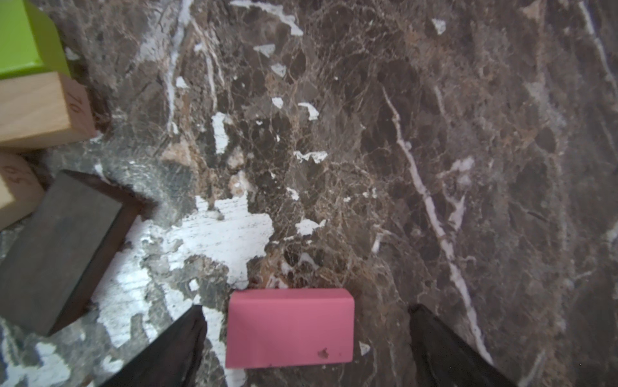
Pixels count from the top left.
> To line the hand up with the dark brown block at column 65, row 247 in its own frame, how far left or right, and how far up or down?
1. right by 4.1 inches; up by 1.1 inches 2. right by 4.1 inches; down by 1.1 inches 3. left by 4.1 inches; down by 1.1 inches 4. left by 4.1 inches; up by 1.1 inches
4.
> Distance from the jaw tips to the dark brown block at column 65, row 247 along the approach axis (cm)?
0.9 centimetres
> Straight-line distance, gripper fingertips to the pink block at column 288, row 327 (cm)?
1.3 centimetres
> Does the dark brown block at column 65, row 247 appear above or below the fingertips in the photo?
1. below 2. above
2.
